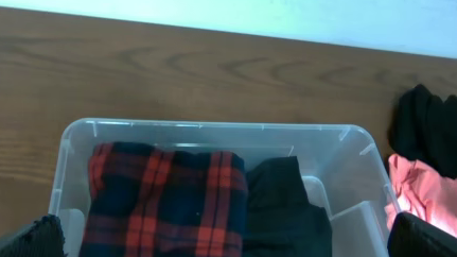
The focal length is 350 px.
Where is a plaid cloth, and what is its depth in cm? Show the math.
Pixel: (159, 253)
Edges: (87, 219), (242, 234)
Size in the image = √((242 − 87)² + (234 − 219)²) = 156 px
Actual size ≈ 16.1 cm
Depth = focal length × actual size ÷ size in the image = 350 × 16.1 ÷ 156 = 36.1 cm
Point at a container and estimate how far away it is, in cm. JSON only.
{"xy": [346, 178], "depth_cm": 48.8}
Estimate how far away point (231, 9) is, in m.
0.679
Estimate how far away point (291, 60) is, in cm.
70.7
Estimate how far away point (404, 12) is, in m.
0.710
